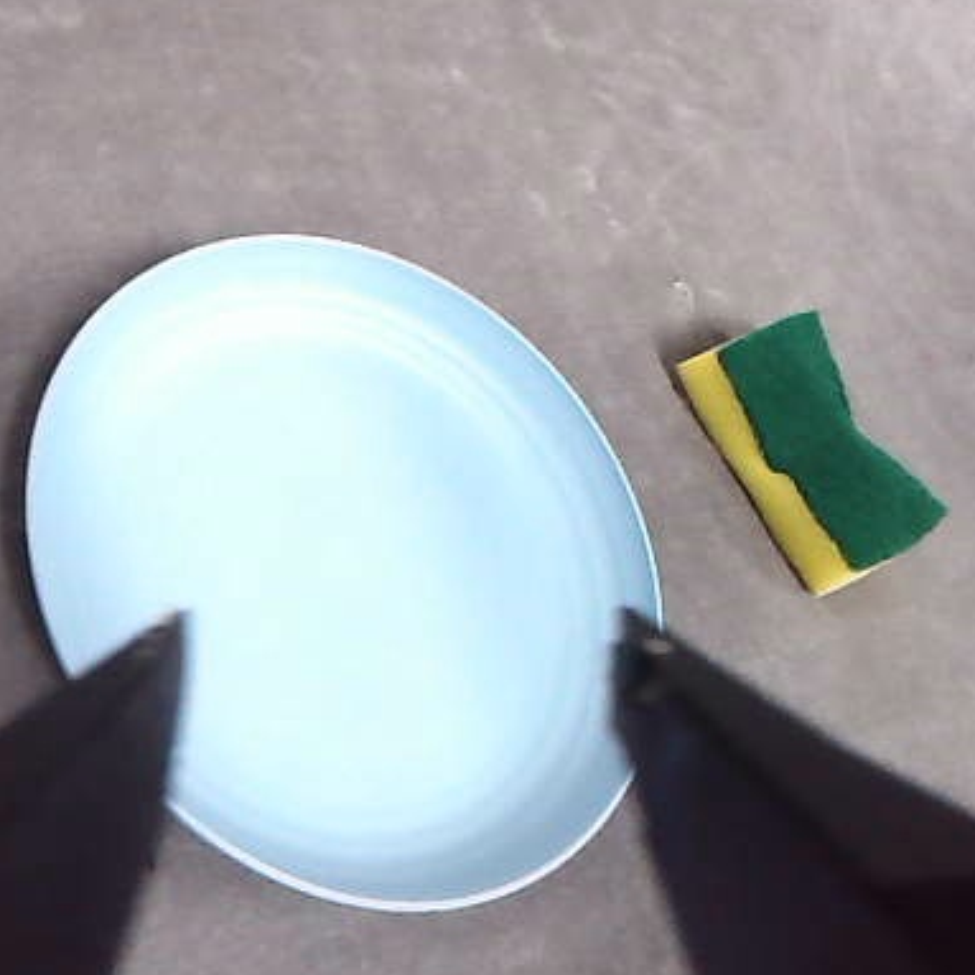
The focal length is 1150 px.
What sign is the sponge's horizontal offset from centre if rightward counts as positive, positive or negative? Positive.
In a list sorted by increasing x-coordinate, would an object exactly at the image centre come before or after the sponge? Before.
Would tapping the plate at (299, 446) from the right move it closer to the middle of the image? No.
